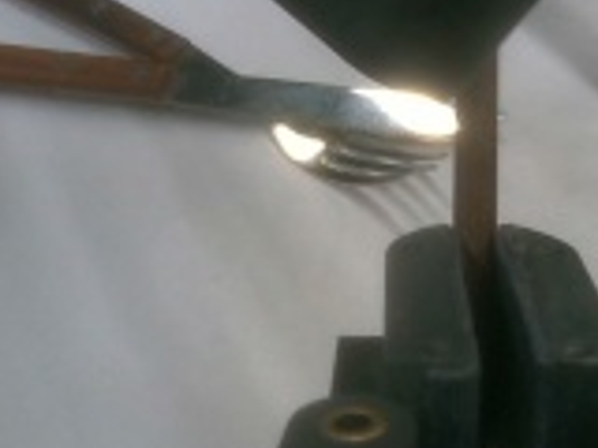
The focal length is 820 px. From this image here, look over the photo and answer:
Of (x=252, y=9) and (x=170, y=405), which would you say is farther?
(x=252, y=9)

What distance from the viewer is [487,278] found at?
86 millimetres

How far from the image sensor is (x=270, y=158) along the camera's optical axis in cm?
25.6

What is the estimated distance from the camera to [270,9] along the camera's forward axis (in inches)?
11.45

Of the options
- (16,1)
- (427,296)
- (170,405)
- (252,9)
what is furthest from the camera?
(16,1)

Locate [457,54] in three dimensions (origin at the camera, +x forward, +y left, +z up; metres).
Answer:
(0.079, -0.016, 0.017)

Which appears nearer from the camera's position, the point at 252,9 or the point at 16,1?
the point at 252,9

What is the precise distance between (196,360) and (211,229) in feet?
0.136

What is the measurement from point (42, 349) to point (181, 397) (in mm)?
43

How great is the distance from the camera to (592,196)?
23.0 cm

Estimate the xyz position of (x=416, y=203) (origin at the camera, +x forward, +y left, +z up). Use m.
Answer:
(0.239, -0.035, 0.006)

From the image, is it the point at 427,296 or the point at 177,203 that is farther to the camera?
the point at 177,203

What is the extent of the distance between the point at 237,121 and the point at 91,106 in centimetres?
5.0

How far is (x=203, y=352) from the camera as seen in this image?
0.736 feet

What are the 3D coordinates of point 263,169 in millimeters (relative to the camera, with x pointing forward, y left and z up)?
(254, 10, 17)

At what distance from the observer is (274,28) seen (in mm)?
286

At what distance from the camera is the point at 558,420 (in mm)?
69

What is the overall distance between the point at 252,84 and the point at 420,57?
0.624 ft

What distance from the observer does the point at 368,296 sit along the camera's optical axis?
0.737 feet

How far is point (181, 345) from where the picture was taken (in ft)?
0.744

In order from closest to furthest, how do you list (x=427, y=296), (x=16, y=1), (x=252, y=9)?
(x=427, y=296) < (x=252, y=9) < (x=16, y=1)

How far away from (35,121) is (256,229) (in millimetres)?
89

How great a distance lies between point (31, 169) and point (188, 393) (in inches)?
3.80
